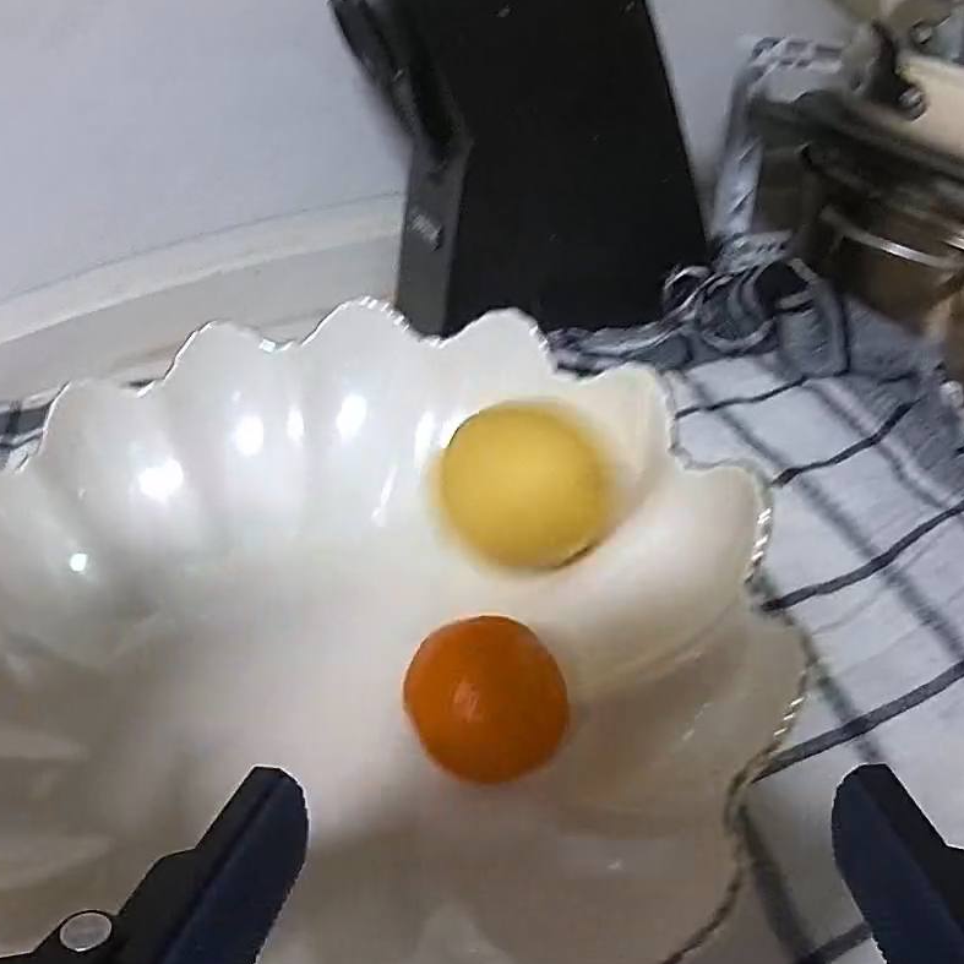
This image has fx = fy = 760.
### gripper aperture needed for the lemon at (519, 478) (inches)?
2.3

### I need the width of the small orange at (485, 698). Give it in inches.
1.7

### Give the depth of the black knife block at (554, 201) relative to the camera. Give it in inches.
13.0

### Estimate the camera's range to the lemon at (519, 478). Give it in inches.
9.3

